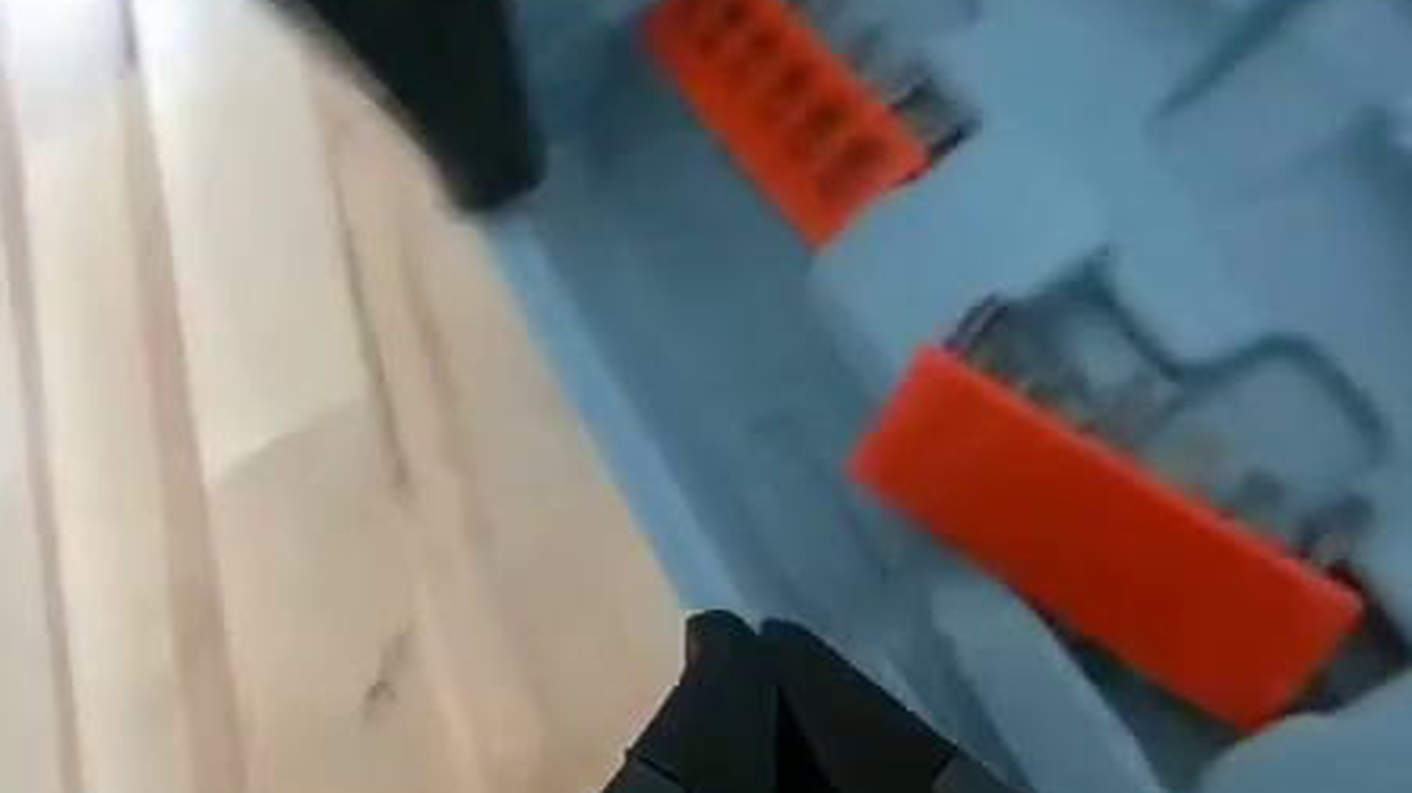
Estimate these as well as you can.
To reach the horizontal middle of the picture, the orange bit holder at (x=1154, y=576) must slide left.
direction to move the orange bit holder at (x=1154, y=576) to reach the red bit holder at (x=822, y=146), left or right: left
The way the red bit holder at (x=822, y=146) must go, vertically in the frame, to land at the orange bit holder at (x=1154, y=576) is down.
